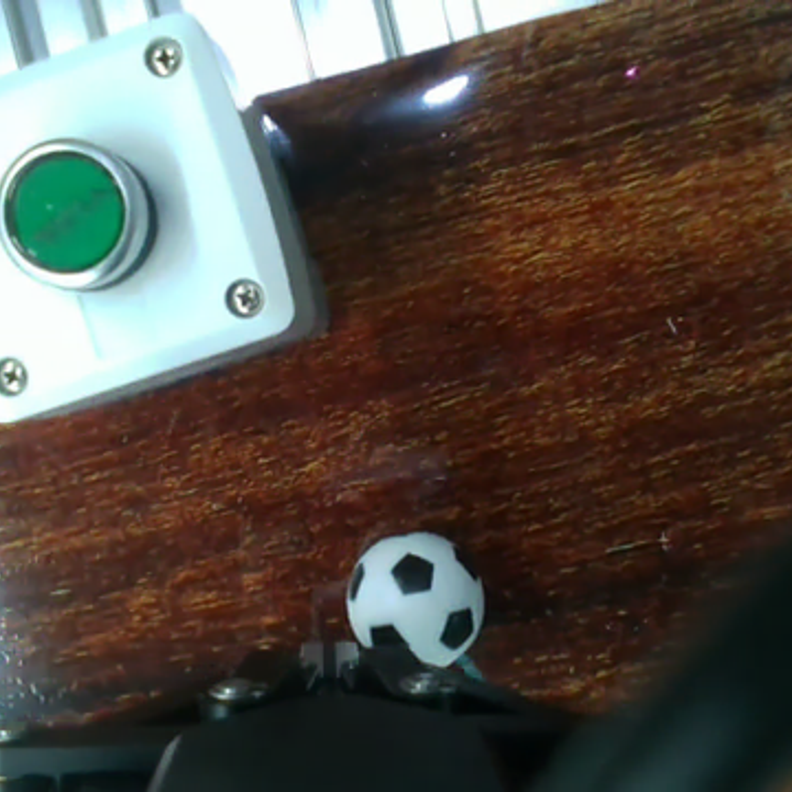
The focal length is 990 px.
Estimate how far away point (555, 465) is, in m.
0.274
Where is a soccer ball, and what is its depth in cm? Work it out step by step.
Location: (416, 590)
Opposite edges: (353, 578), (483, 613)
Size in pixels = sqrt((483 - 353)**2 + (613 - 578)**2) = 135 px
Actual size ~ 3.4 cm
Depth = focal length * actual size / size in pixels = 990 * 3.4 / 135 = 24.9 cm
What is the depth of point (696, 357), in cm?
27.0
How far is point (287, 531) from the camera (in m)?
0.282
